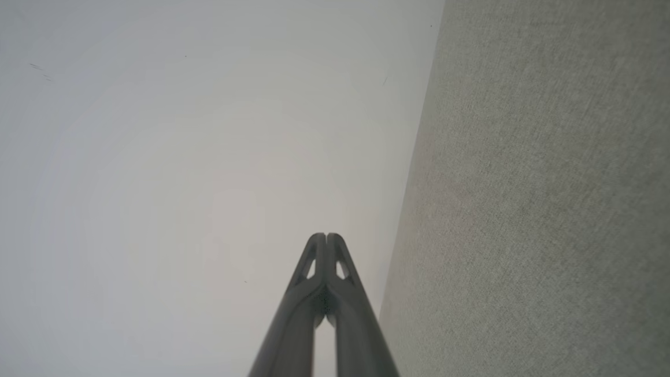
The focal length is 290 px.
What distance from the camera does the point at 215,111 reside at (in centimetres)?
53.2

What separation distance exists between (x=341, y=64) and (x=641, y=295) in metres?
0.483

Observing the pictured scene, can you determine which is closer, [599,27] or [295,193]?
[599,27]

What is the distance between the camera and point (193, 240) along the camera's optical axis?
0.645 meters

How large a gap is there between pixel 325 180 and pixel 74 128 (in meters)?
0.497

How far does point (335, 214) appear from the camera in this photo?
2.129 ft

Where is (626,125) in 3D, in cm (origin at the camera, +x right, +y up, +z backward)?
(12.2, 2.6, -11.9)

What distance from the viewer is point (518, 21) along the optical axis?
18.4 centimetres

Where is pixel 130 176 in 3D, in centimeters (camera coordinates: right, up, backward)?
(-42.1, 2.4, -56.6)

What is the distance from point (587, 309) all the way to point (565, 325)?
1.8cm

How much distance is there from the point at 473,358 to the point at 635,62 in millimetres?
220

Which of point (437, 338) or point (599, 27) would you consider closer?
point (599, 27)

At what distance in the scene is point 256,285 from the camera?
0.716m

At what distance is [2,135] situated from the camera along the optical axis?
50.6 centimetres

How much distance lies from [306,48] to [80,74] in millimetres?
404

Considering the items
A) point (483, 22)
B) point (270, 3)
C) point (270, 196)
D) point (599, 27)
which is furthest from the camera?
point (270, 196)

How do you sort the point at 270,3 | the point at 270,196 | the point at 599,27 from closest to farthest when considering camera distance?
the point at 599,27 → the point at 270,3 → the point at 270,196

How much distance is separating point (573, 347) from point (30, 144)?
83.3 centimetres

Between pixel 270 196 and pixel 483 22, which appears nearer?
pixel 483 22

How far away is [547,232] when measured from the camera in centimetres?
15.8

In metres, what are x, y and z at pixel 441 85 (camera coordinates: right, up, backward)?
(0.111, 0.107, -0.304)

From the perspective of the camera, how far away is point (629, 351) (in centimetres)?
11.8

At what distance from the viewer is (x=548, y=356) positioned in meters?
0.159
